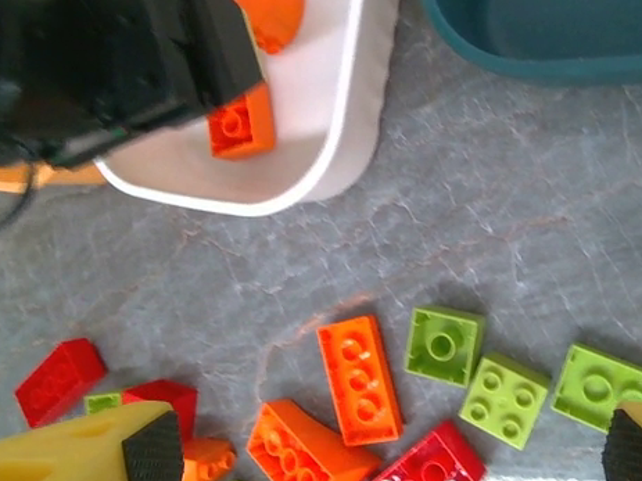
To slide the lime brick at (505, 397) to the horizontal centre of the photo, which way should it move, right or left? left
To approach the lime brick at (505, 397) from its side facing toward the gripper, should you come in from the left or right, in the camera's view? left
